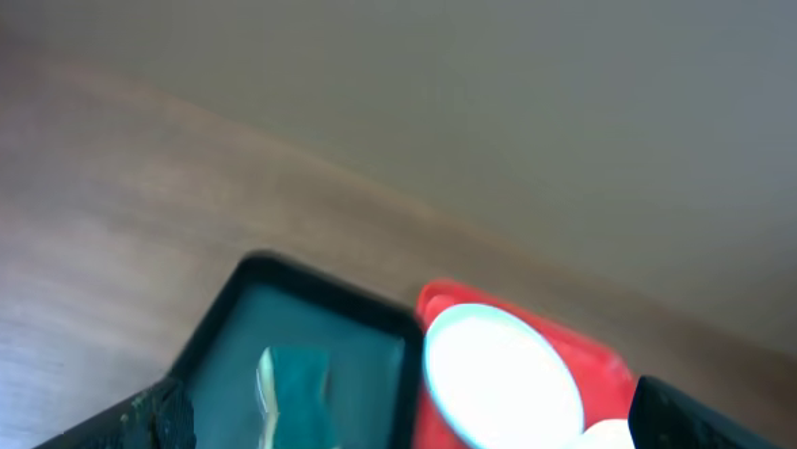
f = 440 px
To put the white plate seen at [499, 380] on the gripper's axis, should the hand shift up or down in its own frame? down
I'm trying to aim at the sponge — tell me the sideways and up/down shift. left 8.2 centimetres, then down 19.5 centimetres
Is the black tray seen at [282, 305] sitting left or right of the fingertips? left
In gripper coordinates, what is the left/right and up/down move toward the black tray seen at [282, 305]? left 12.6 centimetres, then down 16.8 centimetres
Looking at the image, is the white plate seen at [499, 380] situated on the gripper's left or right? right
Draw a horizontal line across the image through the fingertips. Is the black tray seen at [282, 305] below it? no
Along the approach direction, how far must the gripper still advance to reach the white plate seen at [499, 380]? approximately 29.3 centimetres
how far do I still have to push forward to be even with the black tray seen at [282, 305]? approximately 28.5 centimetres
